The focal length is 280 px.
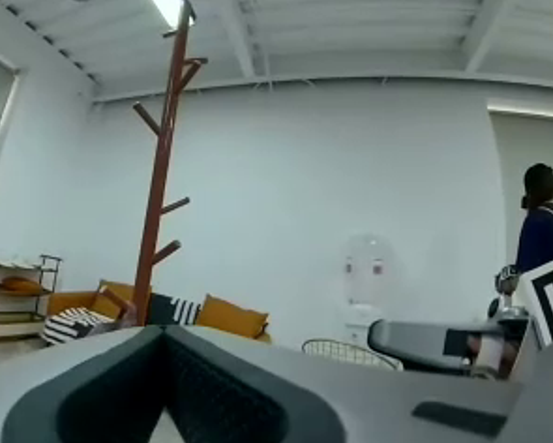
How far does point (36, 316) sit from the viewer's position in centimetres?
200.3

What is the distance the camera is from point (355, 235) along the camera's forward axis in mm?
2156

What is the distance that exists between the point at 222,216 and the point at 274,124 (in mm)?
937

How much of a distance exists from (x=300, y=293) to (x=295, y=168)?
0.994m

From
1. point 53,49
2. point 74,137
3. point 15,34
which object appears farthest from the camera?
point 74,137

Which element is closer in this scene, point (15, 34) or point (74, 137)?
point (15, 34)

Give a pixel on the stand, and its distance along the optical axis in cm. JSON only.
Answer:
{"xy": [164, 179], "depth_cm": 55.1}

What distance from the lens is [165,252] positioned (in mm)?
495

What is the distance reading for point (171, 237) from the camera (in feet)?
7.780

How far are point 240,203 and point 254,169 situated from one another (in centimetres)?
31.4

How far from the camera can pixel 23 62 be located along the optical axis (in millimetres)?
1599

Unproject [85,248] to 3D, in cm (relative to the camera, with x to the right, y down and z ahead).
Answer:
(-187.3, 32.3, 239.5)

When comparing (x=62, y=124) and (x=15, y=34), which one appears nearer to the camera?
(x=15, y=34)

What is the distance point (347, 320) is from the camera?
1.957 metres

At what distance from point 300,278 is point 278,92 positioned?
163.4 centimetres

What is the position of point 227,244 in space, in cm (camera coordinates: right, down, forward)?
(-38.8, 19.6, 233.3)

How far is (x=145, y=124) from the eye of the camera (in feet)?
8.546

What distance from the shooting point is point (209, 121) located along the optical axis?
8.359 feet
